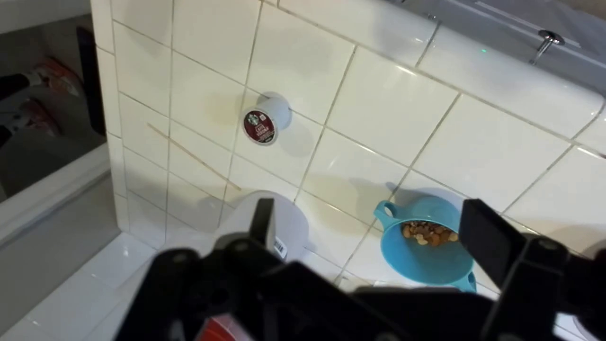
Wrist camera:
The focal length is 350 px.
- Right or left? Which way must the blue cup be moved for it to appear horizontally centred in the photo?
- Left.
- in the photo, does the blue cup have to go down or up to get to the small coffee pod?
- Up.
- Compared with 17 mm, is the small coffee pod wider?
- Yes.
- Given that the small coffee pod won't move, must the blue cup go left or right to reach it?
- Left.
